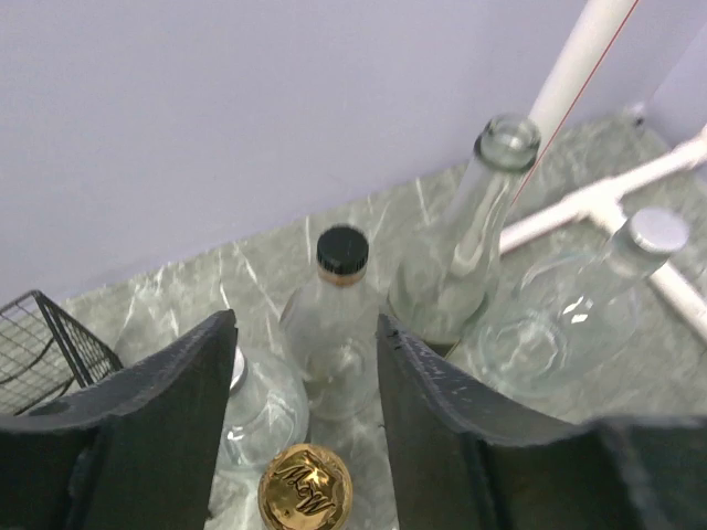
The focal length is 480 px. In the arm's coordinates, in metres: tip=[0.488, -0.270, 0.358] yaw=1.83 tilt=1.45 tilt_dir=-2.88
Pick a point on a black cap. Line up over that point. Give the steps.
Black cap: pixel (341, 242)
Spot straight below the gripper: (315, 482)
Gap right in the picture ~ 0.015 m
Gap up in the picture ~ 0.086 m
Picture right, in the arm's axes = (cos(yaw), sin(yaw)) = (cos(1.83), sin(1.83)) = (-0.256, 0.967)
Picture up, in the arm's axes = (-sin(yaw), cos(yaw)) = (-0.967, -0.256)
Move = gap right * picture right + gap up * picture up = 0.015 * (-0.256, 0.967) + 0.086 * (-0.967, -0.256) = (-0.087, -0.008) m
Target = tip + move = (0.488, -0.270) + (-0.087, -0.008) = (0.401, -0.278) m
Distance to move = sqrt((-0.087)**2 + (-0.008)**2) = 0.087 m
Already lined up (within 0.02 m)? 0.087 >= 0.02, so no
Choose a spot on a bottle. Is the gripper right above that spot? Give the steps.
Bottle: pixel (445, 281)
Spot straight below the gripper: (315, 482)
Gap right in the picture ~ 0.092 m
Gap up in the picture ~ 0.108 m
Picture right, in the arm's axes = (cos(yaw), sin(yaw)) = (cos(1.83), sin(1.83)) = (-0.256, 0.967)
Picture up, in the arm's axes = (-sin(yaw), cos(yaw)) = (-0.967, -0.256)
Move = gap right * picture right + gap up * picture up = 0.092 * (-0.256, 0.967) + 0.108 * (-0.967, -0.256) = (-0.128, 0.061) m
Target = tip + move = (0.488, -0.270) + (-0.128, 0.061) = (0.360, -0.209) m
Distance to move = sqrt((-0.128)**2 + 0.061**2) = 0.142 m
Lined up (within 0.02 m)? 0.142 >= 0.02, so no
